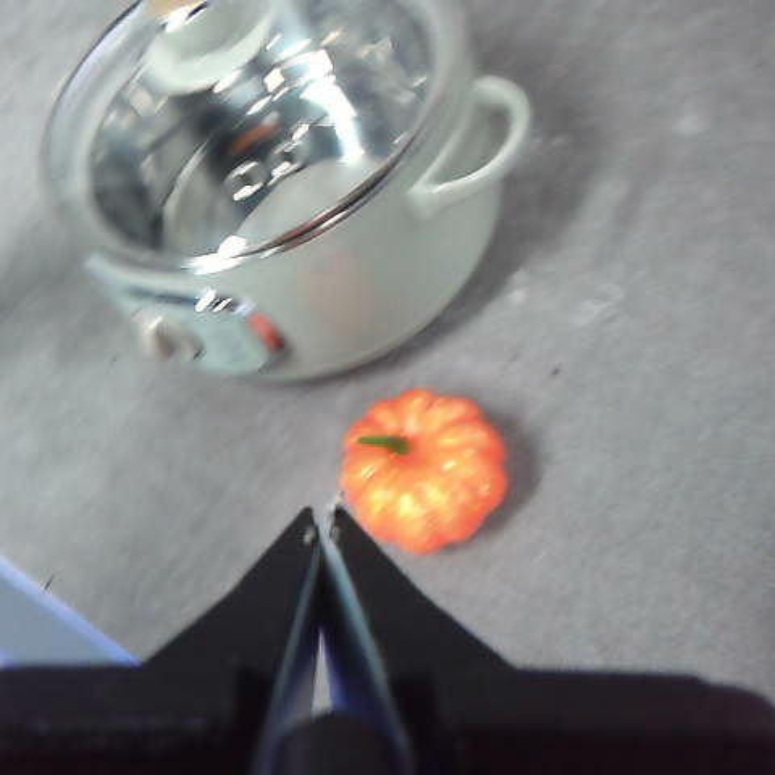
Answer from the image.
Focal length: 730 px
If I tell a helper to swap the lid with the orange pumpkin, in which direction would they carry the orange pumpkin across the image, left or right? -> left
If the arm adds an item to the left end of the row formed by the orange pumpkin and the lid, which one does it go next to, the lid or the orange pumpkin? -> the lid
